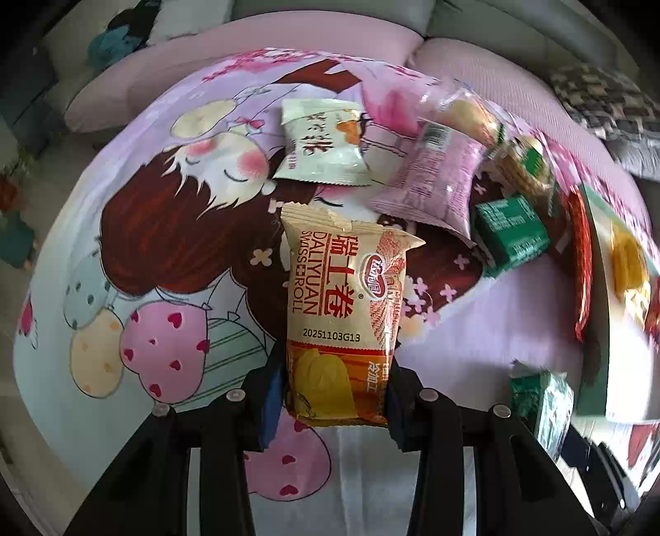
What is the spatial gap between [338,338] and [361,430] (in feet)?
0.185

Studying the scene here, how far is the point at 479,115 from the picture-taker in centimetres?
15.1

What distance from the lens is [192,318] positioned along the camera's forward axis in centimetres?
12.5

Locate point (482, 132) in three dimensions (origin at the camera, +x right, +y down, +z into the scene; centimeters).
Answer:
(12.7, -12.5, 15.4)

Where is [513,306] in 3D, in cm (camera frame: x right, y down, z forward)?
(11.9, 1.5, 13.2)

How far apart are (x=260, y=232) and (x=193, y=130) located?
0.134m

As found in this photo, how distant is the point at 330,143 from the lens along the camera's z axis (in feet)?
0.492

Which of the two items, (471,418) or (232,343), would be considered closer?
(471,418)

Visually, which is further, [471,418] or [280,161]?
[280,161]

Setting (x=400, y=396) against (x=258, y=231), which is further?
(x=258, y=231)

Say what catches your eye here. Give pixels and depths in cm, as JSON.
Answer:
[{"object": "tan Swiss roll packet", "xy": [338, 305], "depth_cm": 9.1}, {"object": "pink packet", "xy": [437, 181], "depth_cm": 12.6}, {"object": "white packet", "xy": [322, 139], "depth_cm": 15.1}]

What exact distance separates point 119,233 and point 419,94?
1.035 ft

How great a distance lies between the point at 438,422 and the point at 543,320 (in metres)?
0.134

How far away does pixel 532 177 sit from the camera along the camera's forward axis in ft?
0.432

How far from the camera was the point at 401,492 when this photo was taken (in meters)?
0.094

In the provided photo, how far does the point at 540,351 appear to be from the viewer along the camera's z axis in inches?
4.74

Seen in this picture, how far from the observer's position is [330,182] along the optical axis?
15.4cm

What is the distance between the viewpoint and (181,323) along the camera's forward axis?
0.123 metres
